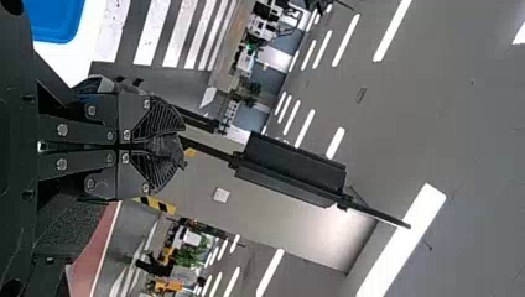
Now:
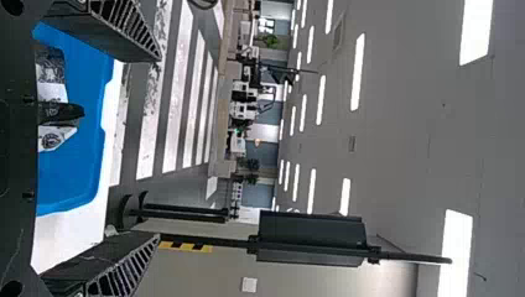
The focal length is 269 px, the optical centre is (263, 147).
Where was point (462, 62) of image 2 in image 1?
[516, 41]
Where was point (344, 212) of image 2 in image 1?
[330, 157]
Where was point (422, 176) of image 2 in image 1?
[417, 146]
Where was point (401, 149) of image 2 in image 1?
[408, 115]
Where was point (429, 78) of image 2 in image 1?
[470, 49]
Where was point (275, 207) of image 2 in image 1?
[264, 134]
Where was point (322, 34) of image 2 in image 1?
out of view
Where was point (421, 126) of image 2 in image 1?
[438, 98]
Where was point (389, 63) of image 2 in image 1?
[434, 20]
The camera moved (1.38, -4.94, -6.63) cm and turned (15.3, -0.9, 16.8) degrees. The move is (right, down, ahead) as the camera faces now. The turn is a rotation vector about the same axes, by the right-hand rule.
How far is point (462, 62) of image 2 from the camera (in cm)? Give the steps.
Same point in image 1: (516, 41)
Lens distortion: small
With the camera's turn undone = (516, 41) rotated by (-15.3, 0.9, -16.8) degrees = (471, 54)
Parallax in x = 471 - 462 = 9 px, too small to triangulate
Depth ≈ 213.9 cm
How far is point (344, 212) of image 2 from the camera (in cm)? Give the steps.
Same point in image 1: (330, 157)
Lens distortion: small
With the camera's turn undone = (330, 157) rotated by (-15.3, 0.9, -16.8) degrees = (348, 209)
Parallax in x = 348 - 344 = 4 px, too small to triangulate
Depth ≈ 429.2 cm
